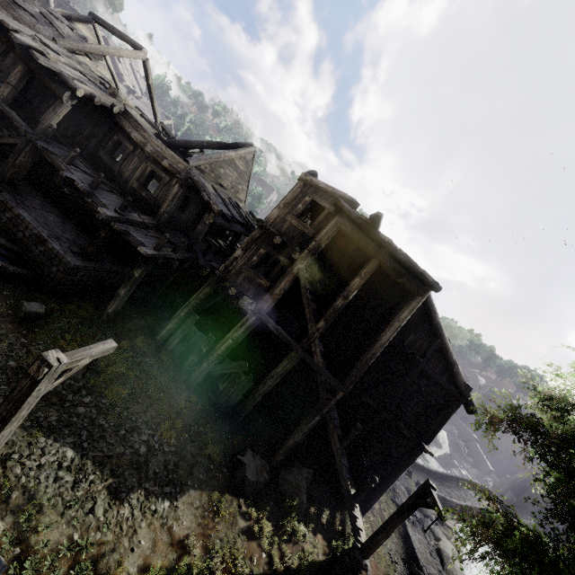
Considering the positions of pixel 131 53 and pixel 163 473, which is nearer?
pixel 163 473

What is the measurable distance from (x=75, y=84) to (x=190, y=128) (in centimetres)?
4201

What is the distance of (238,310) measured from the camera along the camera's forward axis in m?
20.1

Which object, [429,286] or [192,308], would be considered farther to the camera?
[192,308]

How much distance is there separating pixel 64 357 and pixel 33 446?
497 cm

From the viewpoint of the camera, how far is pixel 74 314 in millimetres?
10672

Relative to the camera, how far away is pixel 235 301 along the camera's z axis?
2142 centimetres

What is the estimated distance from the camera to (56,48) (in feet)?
42.4

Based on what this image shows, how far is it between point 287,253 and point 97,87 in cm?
1149

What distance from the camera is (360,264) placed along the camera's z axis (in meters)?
13.6

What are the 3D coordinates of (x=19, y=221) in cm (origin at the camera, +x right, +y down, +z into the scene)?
(-1016, -250, 1089)

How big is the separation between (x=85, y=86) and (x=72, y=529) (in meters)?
15.2

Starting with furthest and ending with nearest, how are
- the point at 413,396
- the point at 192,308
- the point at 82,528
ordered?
the point at 413,396, the point at 192,308, the point at 82,528

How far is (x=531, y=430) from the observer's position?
802cm

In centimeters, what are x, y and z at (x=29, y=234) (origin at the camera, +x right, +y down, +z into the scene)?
(-971, -198, 1080)

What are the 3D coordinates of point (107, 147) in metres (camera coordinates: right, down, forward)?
(-8.61, -6.68, 13.74)

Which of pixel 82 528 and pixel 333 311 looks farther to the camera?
pixel 333 311

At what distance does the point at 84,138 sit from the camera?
13883mm

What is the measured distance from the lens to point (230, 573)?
315 inches

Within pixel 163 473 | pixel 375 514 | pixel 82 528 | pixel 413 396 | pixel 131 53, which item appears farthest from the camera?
pixel 131 53

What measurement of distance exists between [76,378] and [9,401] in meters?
5.65

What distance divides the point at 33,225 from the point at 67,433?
7802mm

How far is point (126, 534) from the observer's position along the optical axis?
7133 mm
